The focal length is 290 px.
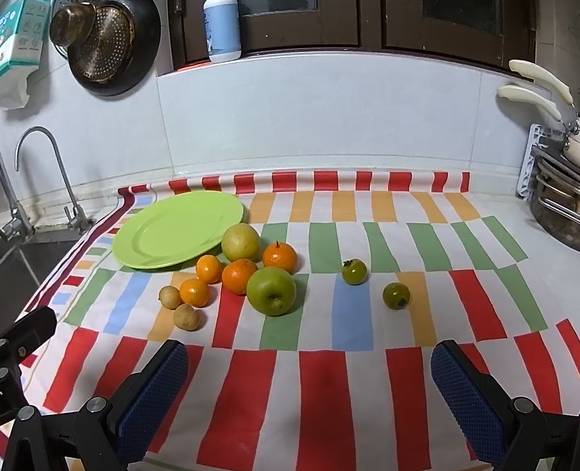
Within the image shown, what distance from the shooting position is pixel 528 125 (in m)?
0.419

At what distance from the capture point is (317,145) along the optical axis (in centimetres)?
51.0

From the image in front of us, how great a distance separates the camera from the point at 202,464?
165 millimetres

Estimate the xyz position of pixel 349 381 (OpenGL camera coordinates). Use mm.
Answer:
(49, -122, -222)

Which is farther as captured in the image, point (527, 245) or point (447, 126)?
point (447, 126)

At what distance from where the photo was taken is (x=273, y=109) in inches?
18.88

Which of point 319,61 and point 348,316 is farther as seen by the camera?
point 319,61

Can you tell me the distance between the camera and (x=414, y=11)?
1.294 feet

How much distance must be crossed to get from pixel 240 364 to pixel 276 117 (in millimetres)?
404

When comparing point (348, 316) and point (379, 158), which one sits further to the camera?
point (379, 158)

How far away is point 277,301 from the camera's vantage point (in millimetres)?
278

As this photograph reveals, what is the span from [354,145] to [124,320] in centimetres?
45.3

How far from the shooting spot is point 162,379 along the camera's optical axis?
0.273 ft

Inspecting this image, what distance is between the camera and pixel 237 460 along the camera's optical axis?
16.9 cm

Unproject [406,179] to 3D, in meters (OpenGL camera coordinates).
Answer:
(0.209, 0.105, -0.497)

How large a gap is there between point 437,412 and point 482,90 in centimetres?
52.4

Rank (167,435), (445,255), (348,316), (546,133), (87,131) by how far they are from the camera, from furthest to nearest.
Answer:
1. (87,131)
2. (546,133)
3. (445,255)
4. (348,316)
5. (167,435)

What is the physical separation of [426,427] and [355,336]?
111mm

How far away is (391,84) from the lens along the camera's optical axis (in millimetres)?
433

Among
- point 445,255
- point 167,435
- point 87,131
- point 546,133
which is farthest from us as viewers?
point 87,131

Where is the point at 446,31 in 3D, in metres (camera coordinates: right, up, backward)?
(0.288, 0.402, -0.404)

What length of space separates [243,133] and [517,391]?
54.5cm

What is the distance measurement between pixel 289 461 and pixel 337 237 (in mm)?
292
